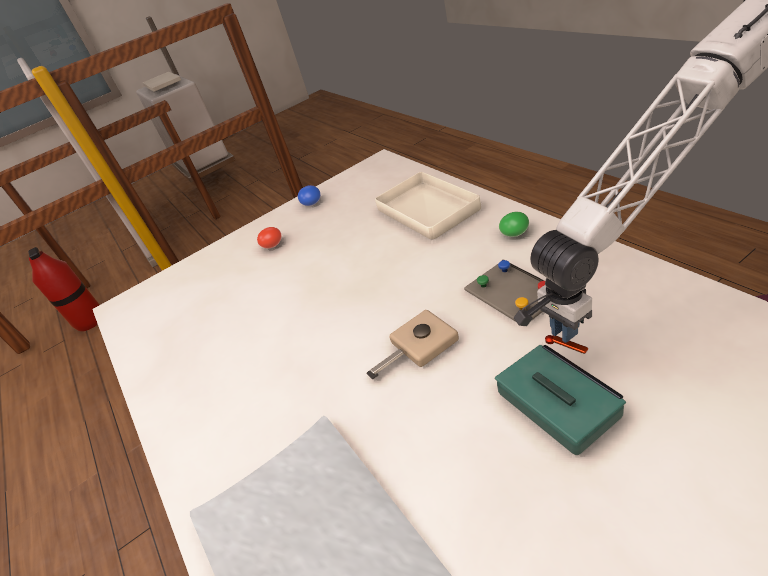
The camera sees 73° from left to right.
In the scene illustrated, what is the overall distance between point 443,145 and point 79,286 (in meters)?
2.613

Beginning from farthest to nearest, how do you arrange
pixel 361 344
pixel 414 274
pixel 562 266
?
pixel 414 274 > pixel 361 344 > pixel 562 266

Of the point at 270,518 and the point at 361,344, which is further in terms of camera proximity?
the point at 361,344

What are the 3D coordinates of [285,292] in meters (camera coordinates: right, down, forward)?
(-0.309, 0.014, 1.628)

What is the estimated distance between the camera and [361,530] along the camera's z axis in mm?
959

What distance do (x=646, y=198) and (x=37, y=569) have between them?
7.983 feet

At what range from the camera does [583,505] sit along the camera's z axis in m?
0.924

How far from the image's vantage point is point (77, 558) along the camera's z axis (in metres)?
1.990

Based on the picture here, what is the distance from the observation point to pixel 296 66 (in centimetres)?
527.9

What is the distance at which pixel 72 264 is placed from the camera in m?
3.440

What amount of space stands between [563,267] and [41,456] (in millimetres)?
2597

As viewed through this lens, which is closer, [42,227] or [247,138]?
[42,227]

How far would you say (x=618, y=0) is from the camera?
14.897 feet

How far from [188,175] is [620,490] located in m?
3.885

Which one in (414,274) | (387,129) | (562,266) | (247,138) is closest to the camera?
(562,266)

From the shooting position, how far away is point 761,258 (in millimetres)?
2296

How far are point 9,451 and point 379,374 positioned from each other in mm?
2278

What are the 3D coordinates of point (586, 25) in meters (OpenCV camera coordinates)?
(1.915, -2.483, 4.916)

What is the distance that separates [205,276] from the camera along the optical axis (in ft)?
5.953

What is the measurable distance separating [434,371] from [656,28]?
4.534m

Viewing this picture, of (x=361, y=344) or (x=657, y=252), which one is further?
(x=657, y=252)

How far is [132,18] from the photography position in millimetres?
4332

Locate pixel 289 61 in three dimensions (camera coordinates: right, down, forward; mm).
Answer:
(-949, -2274, 5218)
